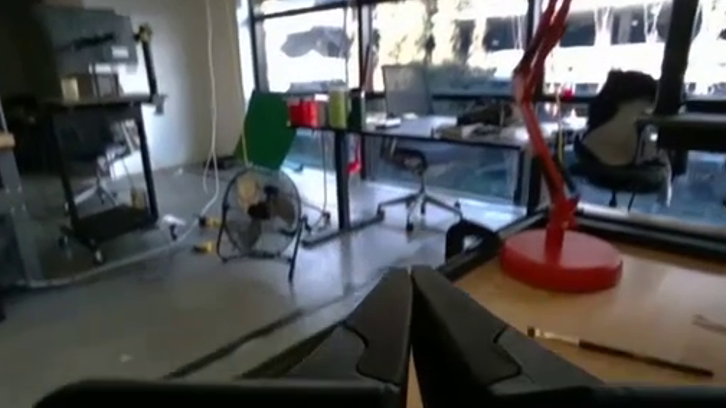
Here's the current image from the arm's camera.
Q1. Find the distance between point x=617, y=293 and the camera.
A1. About 0.54 m

Q2. Point x=205, y=183 is how far from the camera?
A2. About 4.10 m

Q3. Checking: how far is point x=182, y=251 from my camera right now?
A3. About 2.95 m

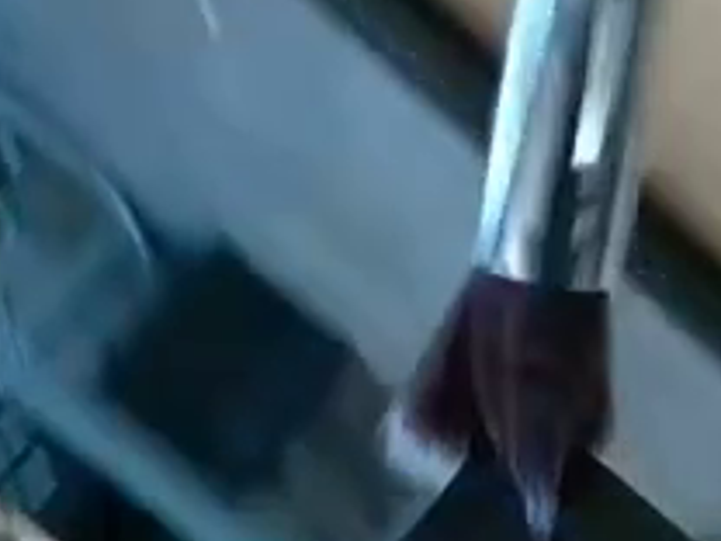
Q4. Find the distance between point x=625, y=185 and the camera.
A4. About 0.09 m

Q5. Point x=466, y=105 is how far from the camera?
A5. About 0.35 m

Q6. Checking: how far is point x=483, y=518 from my camera right now?
A6. About 0.08 m

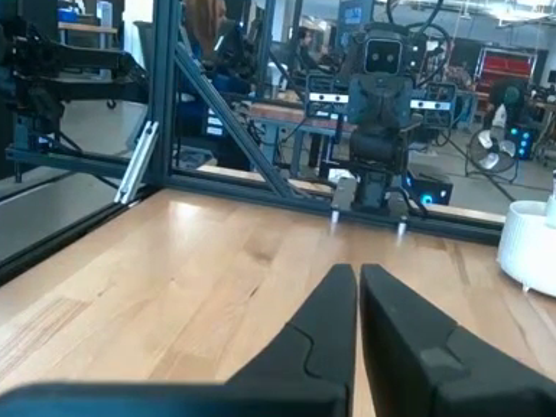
Q7. Find the distance between point x=52, y=364 and the camera.
A7. About 0.37 m

Q8. Point x=344, y=199 is how far from the camera?
A8. About 0.77 m

Q9. Checking: how far is point x=214, y=367 from my camera right now?
A9. About 0.39 m

